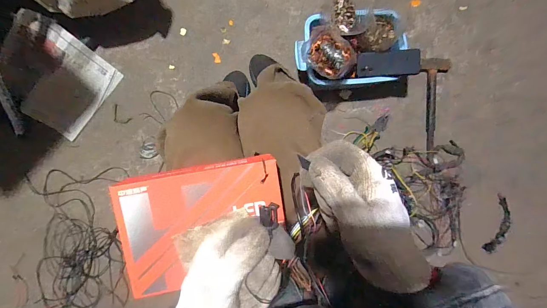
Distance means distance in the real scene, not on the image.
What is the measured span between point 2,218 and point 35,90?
513 mm

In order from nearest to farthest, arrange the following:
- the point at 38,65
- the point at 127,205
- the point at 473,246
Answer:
1. the point at 127,205
2. the point at 38,65
3. the point at 473,246

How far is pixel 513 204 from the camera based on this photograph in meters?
1.209

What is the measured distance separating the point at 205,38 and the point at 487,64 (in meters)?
0.873

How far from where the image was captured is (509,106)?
1101 millimetres

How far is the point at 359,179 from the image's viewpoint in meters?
0.251

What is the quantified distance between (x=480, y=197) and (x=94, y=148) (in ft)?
4.370

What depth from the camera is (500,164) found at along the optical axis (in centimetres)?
116.9

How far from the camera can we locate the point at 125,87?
3.020ft

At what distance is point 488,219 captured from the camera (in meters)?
1.025

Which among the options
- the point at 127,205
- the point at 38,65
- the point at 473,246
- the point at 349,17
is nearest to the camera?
the point at 127,205

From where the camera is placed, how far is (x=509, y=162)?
1158 mm

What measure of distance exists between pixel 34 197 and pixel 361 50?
1.085 m

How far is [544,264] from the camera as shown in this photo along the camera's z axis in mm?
1154

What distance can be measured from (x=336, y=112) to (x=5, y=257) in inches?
49.75

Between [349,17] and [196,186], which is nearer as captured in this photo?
[196,186]

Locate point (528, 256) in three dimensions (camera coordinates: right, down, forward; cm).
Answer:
(107.3, 43.1, 120.6)

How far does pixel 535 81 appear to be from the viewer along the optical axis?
39.95 inches

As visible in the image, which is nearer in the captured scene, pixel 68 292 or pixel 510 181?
pixel 68 292

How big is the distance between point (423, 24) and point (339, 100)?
1.131 ft

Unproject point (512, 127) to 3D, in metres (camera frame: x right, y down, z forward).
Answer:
(0.941, -0.105, 1.132)

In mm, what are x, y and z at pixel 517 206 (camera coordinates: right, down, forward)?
(1018, 219, 1196)
